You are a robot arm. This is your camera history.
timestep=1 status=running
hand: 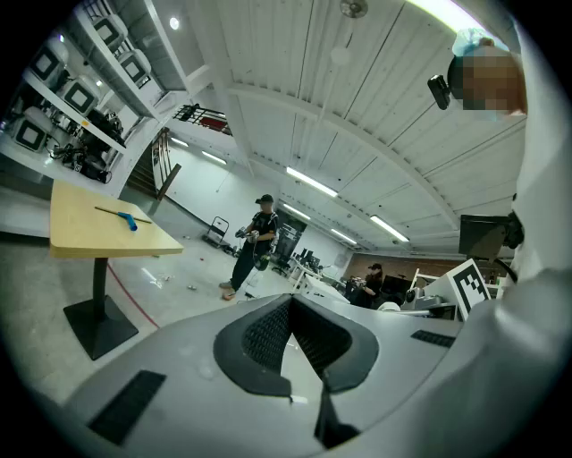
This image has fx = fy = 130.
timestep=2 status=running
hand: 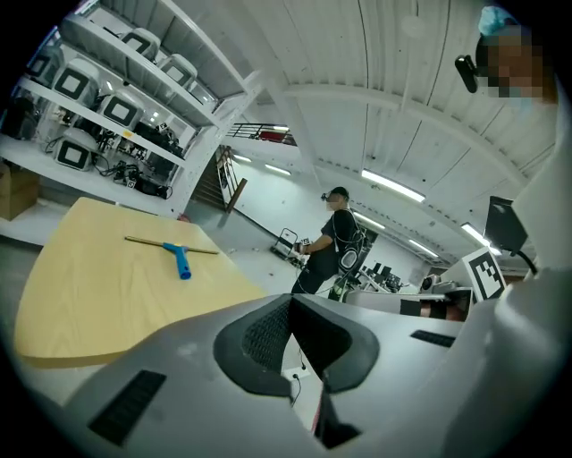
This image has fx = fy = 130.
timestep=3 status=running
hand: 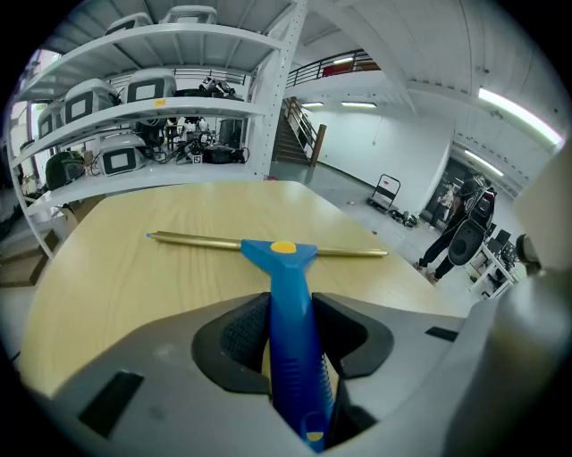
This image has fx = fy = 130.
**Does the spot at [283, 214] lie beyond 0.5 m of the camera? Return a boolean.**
False

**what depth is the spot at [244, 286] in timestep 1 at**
About 2.36 m

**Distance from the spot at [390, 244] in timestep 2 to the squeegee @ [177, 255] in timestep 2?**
About 5.63 m

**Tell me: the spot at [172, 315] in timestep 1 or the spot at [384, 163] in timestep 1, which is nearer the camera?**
The spot at [172, 315] in timestep 1

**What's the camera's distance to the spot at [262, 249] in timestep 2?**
About 3.58 m

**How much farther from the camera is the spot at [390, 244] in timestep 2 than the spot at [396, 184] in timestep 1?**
2.22 m

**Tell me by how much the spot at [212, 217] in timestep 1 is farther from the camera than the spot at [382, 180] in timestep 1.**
About 2.34 m

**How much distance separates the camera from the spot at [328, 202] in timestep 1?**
About 4.10 m

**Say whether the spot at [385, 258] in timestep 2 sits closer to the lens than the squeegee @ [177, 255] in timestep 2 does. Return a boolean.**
False

